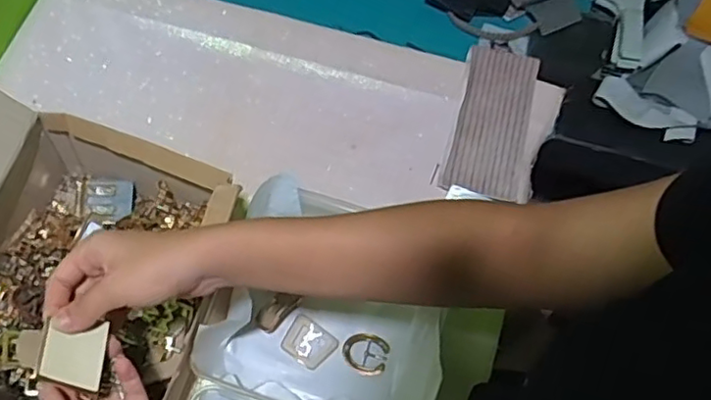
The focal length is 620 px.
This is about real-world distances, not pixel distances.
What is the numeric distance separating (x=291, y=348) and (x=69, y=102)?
14.49 inches

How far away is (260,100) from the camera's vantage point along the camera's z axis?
0.708 metres

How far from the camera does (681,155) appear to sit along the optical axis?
34.45 inches

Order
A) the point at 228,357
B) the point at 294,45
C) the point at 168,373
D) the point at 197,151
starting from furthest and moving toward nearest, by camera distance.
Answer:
the point at 294,45
the point at 197,151
the point at 228,357
the point at 168,373

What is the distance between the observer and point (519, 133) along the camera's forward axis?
71.0cm

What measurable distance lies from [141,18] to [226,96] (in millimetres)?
148

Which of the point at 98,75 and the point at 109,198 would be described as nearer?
the point at 109,198

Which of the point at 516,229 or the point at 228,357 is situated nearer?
the point at 516,229

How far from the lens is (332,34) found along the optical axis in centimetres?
74.8

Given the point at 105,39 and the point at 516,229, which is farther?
the point at 105,39

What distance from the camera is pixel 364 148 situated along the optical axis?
0.695 meters

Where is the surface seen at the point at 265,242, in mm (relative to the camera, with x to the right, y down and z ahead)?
(-58, 28, 393)

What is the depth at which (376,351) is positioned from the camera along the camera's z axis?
0.583m

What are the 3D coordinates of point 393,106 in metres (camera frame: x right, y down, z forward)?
(0.042, -0.105, 0.718)

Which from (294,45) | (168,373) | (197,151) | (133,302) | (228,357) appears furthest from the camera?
(294,45)

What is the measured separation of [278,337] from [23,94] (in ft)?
1.290

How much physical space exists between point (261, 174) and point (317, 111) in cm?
10.2

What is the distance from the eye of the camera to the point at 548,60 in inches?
38.28

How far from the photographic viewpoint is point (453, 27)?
971 mm

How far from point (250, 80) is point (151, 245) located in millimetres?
370

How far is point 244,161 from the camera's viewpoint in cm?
67.1

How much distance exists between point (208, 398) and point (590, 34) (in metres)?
0.800

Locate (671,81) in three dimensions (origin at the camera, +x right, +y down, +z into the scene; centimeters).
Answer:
(43.3, -16.1, 90.4)
